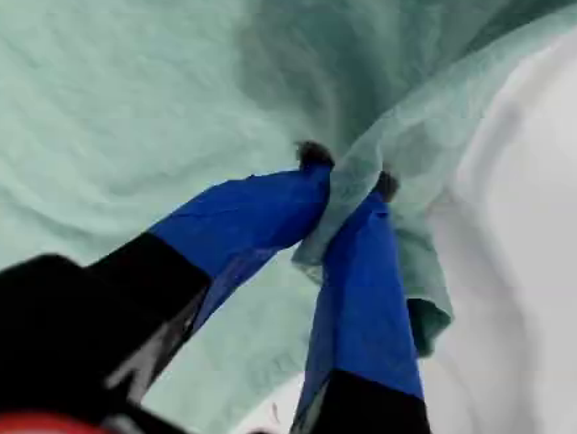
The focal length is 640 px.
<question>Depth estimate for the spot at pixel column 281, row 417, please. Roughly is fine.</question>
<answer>29 centimeters</answer>
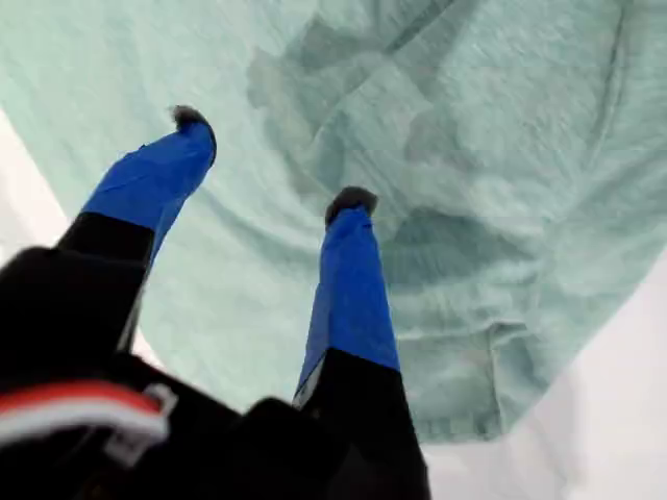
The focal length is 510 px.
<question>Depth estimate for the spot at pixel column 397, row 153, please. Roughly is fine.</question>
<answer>18 centimeters</answer>
